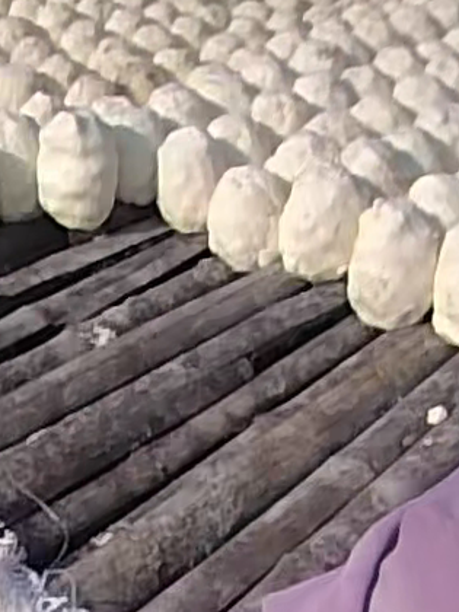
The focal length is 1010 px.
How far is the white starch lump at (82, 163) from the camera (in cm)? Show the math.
Opposite edges: (78, 110), (79, 231)
Actual size ≈ 12.4 cm
Size in pixels = √((79 − 78)² + (231 − 110)²) = 121 px
Distance from the camera = focal length × actual size ÷ size in pixels = 1010 × 12.4 ÷ 121 = 103.5 cm
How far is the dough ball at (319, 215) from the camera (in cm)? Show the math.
Opposite edges: (340, 165), (299, 276)
Actual size ≈ 11.4 cm
Size in pixels = √((340 − 299)² + (276 − 165)²) = 118 px
Distance from the camera = focal length × actual size ÷ size in pixels = 1010 × 11.4 ÷ 118 = 97.6 cm
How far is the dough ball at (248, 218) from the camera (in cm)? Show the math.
Opposite edges: (248, 165), (248, 272)
Actual size ≈ 10.7 cm
Size in pixels = 272 − 165 = 107 px
Distance from the camera = focal length × actual size ÷ size in pixels = 1010 × 10.7 ÷ 107 = 101.0 cm
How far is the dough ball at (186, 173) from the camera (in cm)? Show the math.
Opposite edges: (187, 126), (186, 233)
Actual size ≈ 11.2 cm
Size in pixels = √((187 − 186)² + (233 − 126)²) = 107 px
Distance from the camera = focal length × actual size ÷ size in pixels = 1010 × 11.2 ÷ 107 = 105.7 cm
